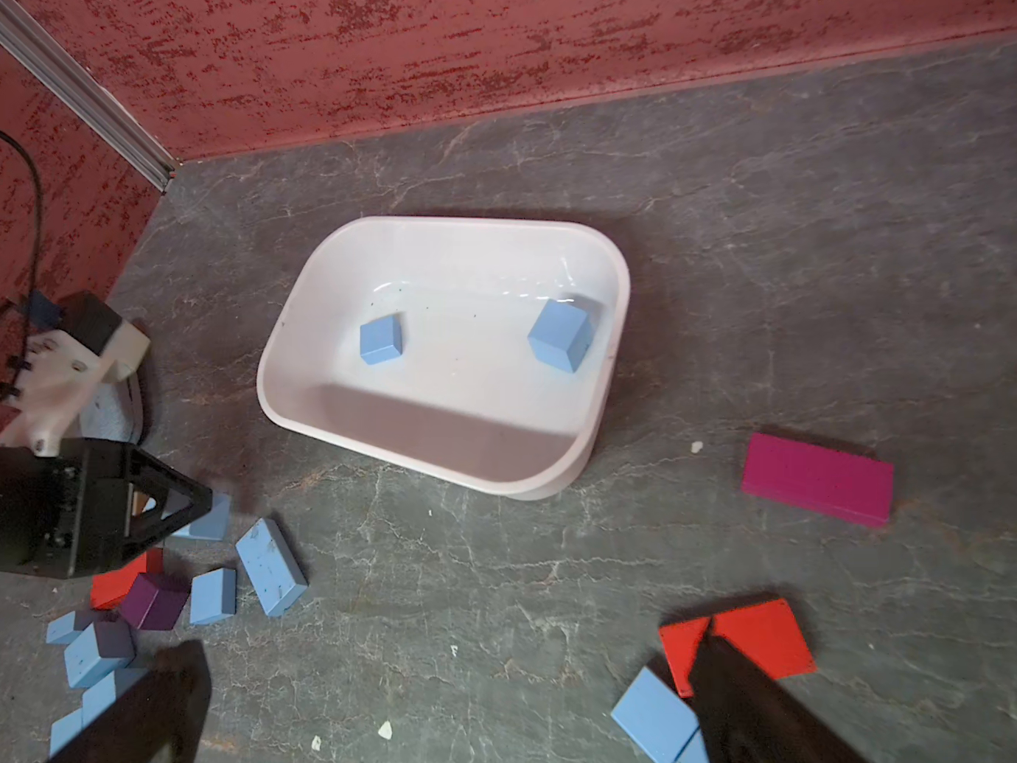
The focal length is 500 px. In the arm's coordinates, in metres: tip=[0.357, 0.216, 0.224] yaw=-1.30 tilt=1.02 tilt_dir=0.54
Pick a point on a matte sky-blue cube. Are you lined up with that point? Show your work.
Matte sky-blue cube: pixel (651, 711)
Where the gripper would land if lowered vertically: (603, 683)
Gap right in the picture ~ 0.023 m
Gap up in the picture ~ -0.012 m
Picture right, in the arm's axes = (cos(yaw), sin(yaw)) = (cos(-1.30), sin(-1.30)) = (0.267, -0.964)
Picture up, in the arm's axes = (-sin(yaw), cos(yaw)) = (0.964, 0.267)
Move = gap right * picture right + gap up * picture up = 0.023 * (0.267, -0.964) + (-0.012) * (0.964, 0.267) = (-0.005, -0.025) m
New position = tip + move = (0.357, 0.216) + (-0.005, -0.025) = (0.352, 0.191) m
Distance to move = sqrt((-0.005)**2 + (-0.025)**2) = 0.025 m
Lined up (within 0.02 m)? 0.025 >= 0.02, so no
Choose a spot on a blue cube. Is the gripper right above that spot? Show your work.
Blue cube: pixel (563, 331)
Where the gripper would land if lowered vertically: (603, 683)
Gap right in the picture ~ 0.006 m (measured in the arm's xy plane; from this camera angle, the point appears left of the landing spot)
Gap up in the picture ~ 0.183 m
Picture right, in the arm's axes = (cos(yaw), sin(yaw)) = (cos(-1.30), sin(-1.30)) = (0.267, -0.964)
Picture up, in the arm's axes = (-sin(yaw), cos(yaw)) = (0.964, 0.267)
Move = gap right * picture right + gap up * picture up = 0.006 * (0.267, -0.964) + 0.183 * (0.964, 0.267) = (0.178, 0.043) m
New position = tip + move = (0.357, 0.216) + (0.178, 0.043) = (0.535, 0.259) m
Distance to move = sqrt(0.178**2 + 0.043**2) = 0.183 m
Lined up (within 0.02 m)? 0.183 >= 0.02, so no
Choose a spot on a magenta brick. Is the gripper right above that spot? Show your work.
Magenta brick: pixel (828, 481)
Where the gripper would land if lowered vertically: (603, 683)
Gap right in the picture ~ 0.122 m
Gap up in the picture ~ 0.082 m
Picture right, in the arm's axes = (cos(yaw), sin(yaw)) = (cos(-1.30), sin(-1.30)) = (0.267, -0.964)
Picture up, in the arm's axes = (-sin(yaw), cos(yaw)) = (0.964, 0.267)
Move = gap right * picture right + gap up * picture up = 0.122 * (0.267, -0.964) + 0.082 * (0.964, 0.267) = (0.112, -0.096) m
New position = tip + move = (0.357, 0.216) + (0.112, -0.096) = (0.469, 0.120) m
Distance to move = sqrt(0.112**2 + (-0.096)**2) = 0.148 m
Lined up (within 0.02 m)? 0.148 >= 0.02, so no
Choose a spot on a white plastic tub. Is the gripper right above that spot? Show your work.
White plastic tub: pixel (464, 410)
Where the gripper would land if lowered vertically: (603, 683)
Gap right in the picture ~ -0.072 m
Gap up in the picture ~ 0.158 m
Picture right, in the arm's axes = (cos(yaw), sin(yaw)) = (cos(-1.30), sin(-1.30)) = (0.267, -0.964)
Picture up, in the arm's axes = (-sin(yaw), cos(yaw)) = (0.964, 0.267)
Move = gap right * picture right + gap up * picture up = -0.072 * (0.267, -0.964) + 0.158 * (0.964, 0.267) = (0.133, 0.112) m
New position = tip + move = (0.357, 0.216) + (0.133, 0.112) = (0.490, 0.328) m
Distance to move = sqrt(0.133**2 + 0.112**2) = 0.174 m
Lined up (within 0.02 m)? 0.174 >= 0.02, so no
